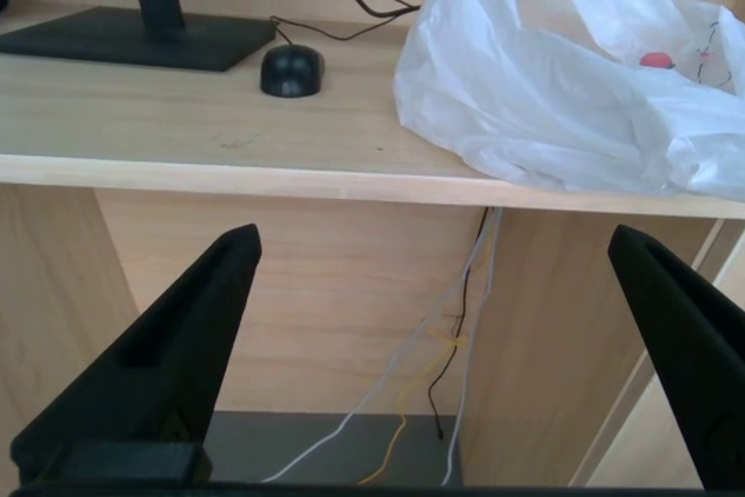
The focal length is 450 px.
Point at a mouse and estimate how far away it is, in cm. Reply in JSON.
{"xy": [293, 69], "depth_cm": 36.8}
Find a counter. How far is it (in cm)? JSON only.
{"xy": [171, 138], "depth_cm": 28.8}
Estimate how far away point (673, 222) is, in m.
0.35
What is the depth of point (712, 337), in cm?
8.7
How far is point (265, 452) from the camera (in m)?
1.05
